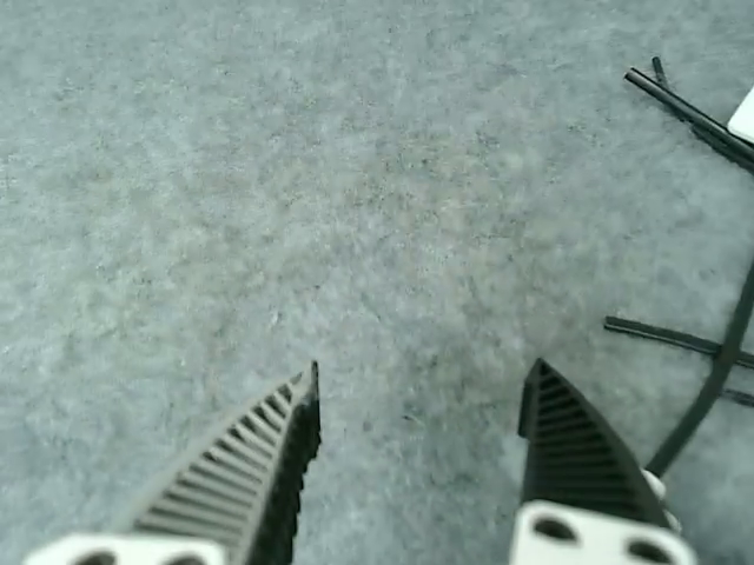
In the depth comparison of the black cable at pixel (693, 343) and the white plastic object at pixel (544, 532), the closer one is the white plastic object.
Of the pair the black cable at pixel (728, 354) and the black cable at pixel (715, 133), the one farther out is the black cable at pixel (715, 133).
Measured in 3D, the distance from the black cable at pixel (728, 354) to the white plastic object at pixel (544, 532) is 0.15 m.
